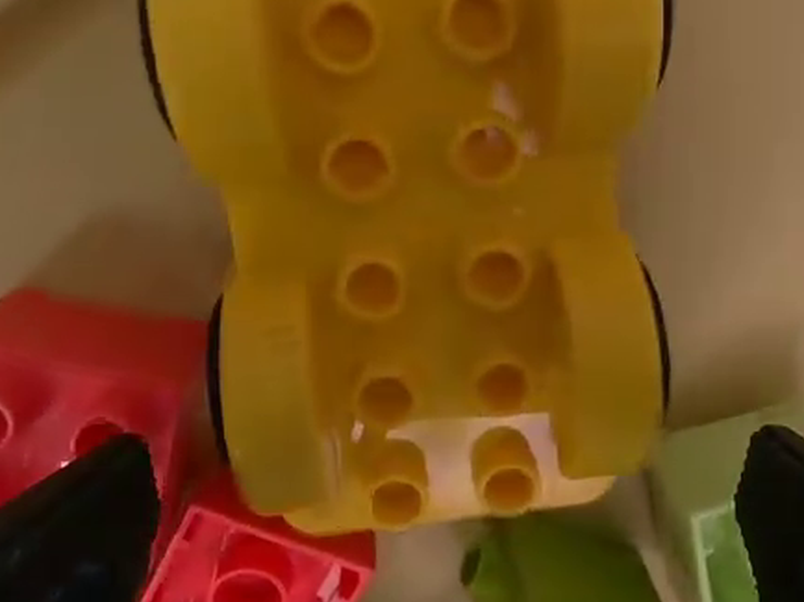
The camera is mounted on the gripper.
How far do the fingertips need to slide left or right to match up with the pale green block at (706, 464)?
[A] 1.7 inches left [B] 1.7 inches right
[B]
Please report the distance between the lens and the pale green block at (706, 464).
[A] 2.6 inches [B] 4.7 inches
[B]
